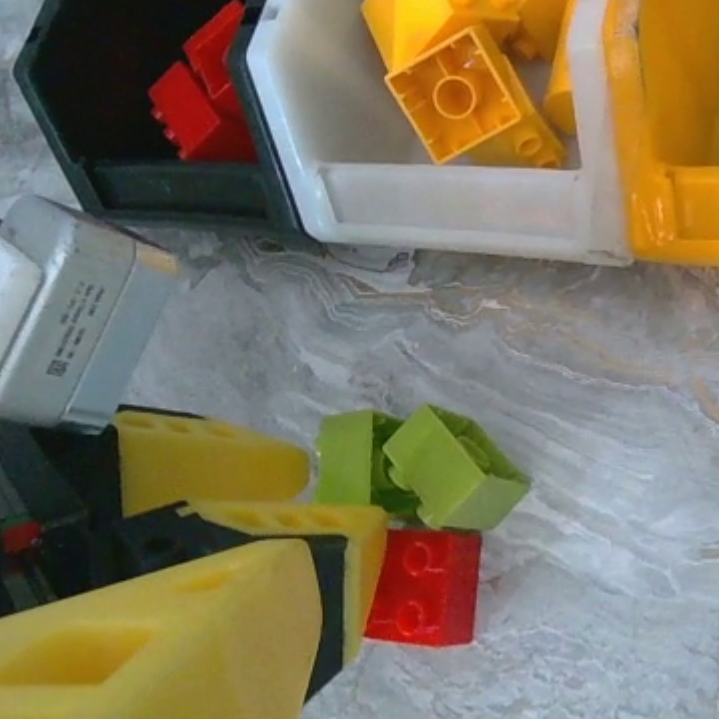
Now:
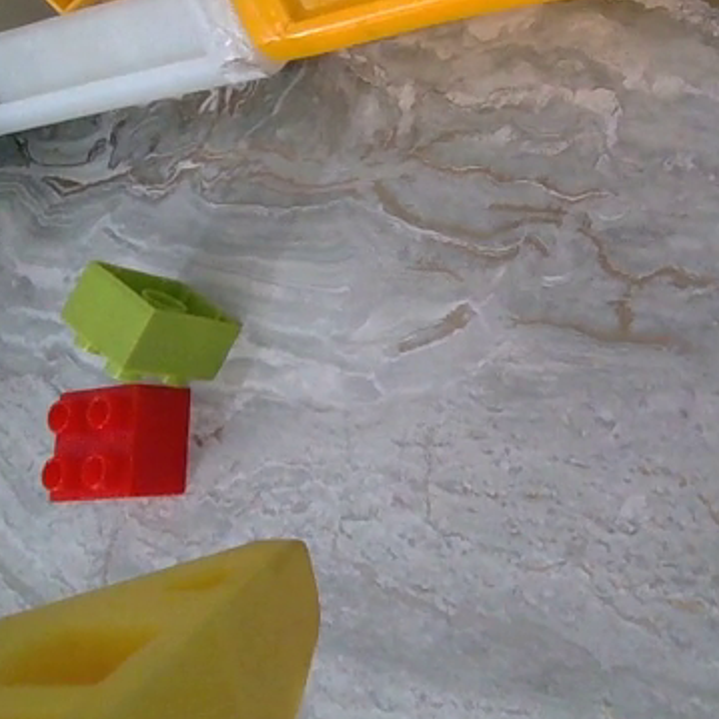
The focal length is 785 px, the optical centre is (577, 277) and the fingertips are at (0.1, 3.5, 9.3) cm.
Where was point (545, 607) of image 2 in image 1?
out of view
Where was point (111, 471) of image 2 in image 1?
[425, 621]
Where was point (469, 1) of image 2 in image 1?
out of view
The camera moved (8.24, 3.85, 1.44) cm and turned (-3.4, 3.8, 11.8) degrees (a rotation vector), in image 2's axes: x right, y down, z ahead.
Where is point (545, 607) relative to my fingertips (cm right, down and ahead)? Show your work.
Same point in image 1: out of view, so can't triangulate
Estimated depth ≈ 18.3 cm
Right of the camera = (x - centre x) · depth / focal length = (545 - 577) · 18.3 / 785 = -0.7 cm
Down from the camera = (y - centre y) · depth / focal length = (607 - 277) · 18.3 / 785 = 7.7 cm
From the fingertips = (right, down, depth) - fingertips = (-0.7, 7.7, 18.3) - (0.1, 3.5, 9.3) = (-0.8, 4.2, 9.0) cm
Is that point where the fingertips would close? no
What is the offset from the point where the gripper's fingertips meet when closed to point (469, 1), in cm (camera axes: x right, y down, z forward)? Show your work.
Same point in image 1: out of view, so can't triangulate
Estimated depth ≈ 18.9 cm
Right of the camera = (x - centre x) · depth / focal length = (469 - 577) · 18.9 / 785 = -2.6 cm
Down from the camera = (y - centre y) · depth / focal length = (1 - 277) · 18.9 / 785 = -6.6 cm
From the fingertips = (right, down, depth) - fingertips = (-2.6, -6.6, 18.9) - (0.1, 3.5, 9.3) = (-2.7, -10.1, 9.6) cm
Is that point where the fingertips would close? no
